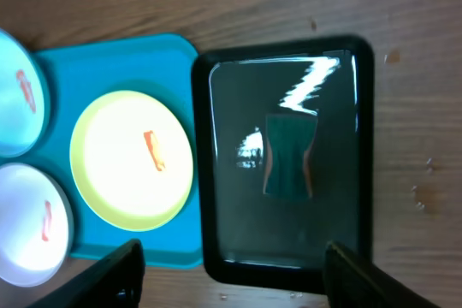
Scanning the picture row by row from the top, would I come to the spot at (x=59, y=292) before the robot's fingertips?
no
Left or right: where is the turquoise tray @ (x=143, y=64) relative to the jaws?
left
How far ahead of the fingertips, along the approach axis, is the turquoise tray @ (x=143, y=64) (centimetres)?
30.6
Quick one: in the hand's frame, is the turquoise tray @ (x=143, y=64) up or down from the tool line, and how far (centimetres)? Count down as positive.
-2.6
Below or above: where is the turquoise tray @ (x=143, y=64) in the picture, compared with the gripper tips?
above
